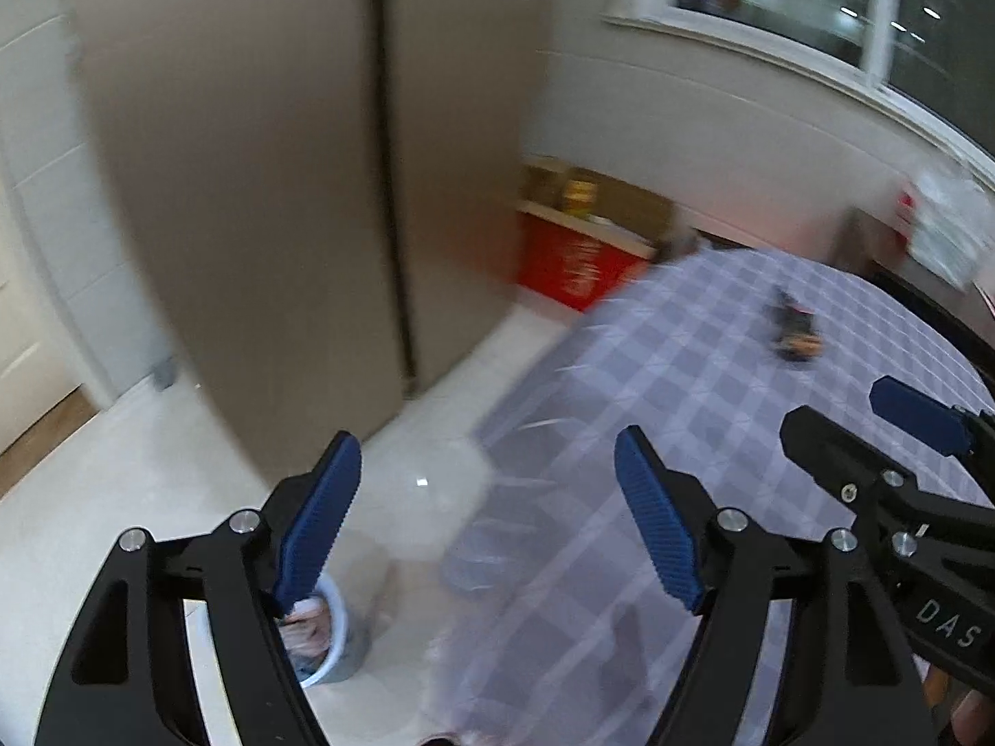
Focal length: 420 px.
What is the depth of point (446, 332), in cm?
106.6
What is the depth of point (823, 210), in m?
0.87
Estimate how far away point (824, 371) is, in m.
0.24
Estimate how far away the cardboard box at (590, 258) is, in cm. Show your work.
Actual size ≈ 44.7 cm
Edges: (574, 308), (617, 179)
Size in the image = √((617 - 574)² + (308 - 179)²) = 136 px
Distance = focal length × actual size / size in the image = 420 × 44.7 / 136 = 138.0 cm
